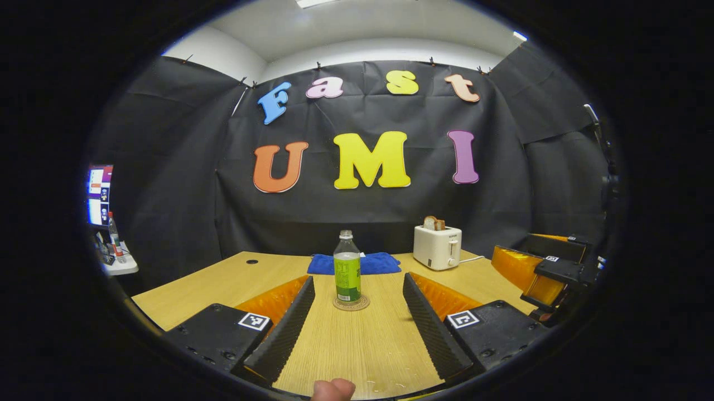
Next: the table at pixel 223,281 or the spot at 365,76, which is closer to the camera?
the table at pixel 223,281
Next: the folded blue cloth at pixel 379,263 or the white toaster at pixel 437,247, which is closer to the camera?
the white toaster
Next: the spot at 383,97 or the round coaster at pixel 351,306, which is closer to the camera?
the round coaster at pixel 351,306
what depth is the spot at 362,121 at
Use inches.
29.3 inches
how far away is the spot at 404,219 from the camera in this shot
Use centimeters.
71.0 centimeters
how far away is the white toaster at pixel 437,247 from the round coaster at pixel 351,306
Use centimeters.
33.5 centimeters
